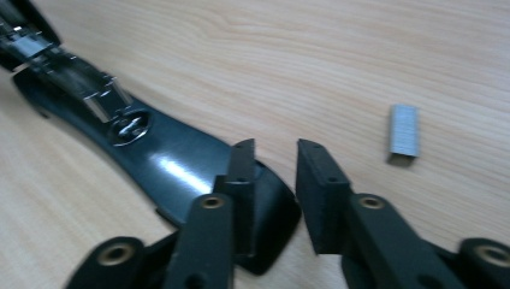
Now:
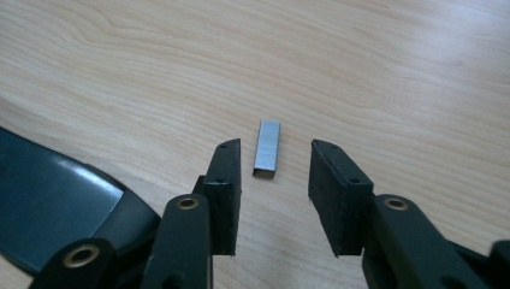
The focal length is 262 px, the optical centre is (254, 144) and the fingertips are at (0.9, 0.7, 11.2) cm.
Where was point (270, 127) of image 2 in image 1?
[403, 114]
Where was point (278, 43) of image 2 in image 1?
[398, 30]
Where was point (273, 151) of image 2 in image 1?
[409, 138]
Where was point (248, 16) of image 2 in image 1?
[361, 6]
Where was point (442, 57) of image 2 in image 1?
out of view
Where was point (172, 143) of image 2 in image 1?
[295, 127]
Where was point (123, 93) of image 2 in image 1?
[244, 81]
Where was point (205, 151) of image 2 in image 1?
[329, 134]
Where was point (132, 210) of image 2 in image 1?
[269, 184]
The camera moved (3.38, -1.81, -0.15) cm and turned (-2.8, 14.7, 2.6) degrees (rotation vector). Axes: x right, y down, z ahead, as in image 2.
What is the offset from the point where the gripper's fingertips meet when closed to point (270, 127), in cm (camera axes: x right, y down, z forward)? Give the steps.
Match in image 1: (403, 114)
Lens distortion: small
With the camera's turn undone = (403, 114) rotated by (2.8, -14.7, -2.6) degrees = (323, 100)
Parallax in x = 323 − 270 = 53 px
Pixels from centre = 323 − 254 = 69 px
Depth = (focal length × move right − pixels from centre × move ahead) / parallax = (262 × 3.38 − 69 × (-0.15)) / 53 = (885.56 − (-10.35)) / 53 = 895.91 / 53 = 16.9 cm
Right of the camera = (x − centre x) × depth / focal length = (270 − 254) × 16.9 / 262 = 1.0 cm
Down from the camera = (y − centre y) × depth / focal length = (127 − 144) × 16.9 / 262 = -1.1 cm
Offset = (right, down, depth) − fingertips = (1.0, -1.1, 16.9) − (0.9, 0.7, 11.2) = (0.1, -1.8, 5.7) cm
Between the fingers? no
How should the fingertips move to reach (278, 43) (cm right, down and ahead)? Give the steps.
Match in image 1: (398, 30)
Lens distortion: small
With the camera's turn undone = (398, 30) rotated by (2.8, -14.7, -2.6) degrees = (317, 22)
Parallax in x = 317 − 278 = 39 px
Pixels from centre = 317 − 254 = 63 px
Depth = (focal length × move right − pixels from centre × move ahead) / parallax = (262 × 3.38 − 63 × (-0.15)) / 39 = (885.56 − (-9.45)) / 39 = 895.01 / 39 = 22.9 cm
Right of the camera = (x − centre x) × depth / focal length = (278 − 254) × 22.9 / 262 = 2.1 cm
Down from the camera = (y − centre y) × depth / focal length = (43 − 144) × 22.9 / 262 = -8.8 cm
Offset = (right, down, depth) − fingertips = (2.1, -8.8, 22.9) − (0.9, 0.7, 11.2) = (1.2, -9.5, 11.7) cm
Between the fingers? no
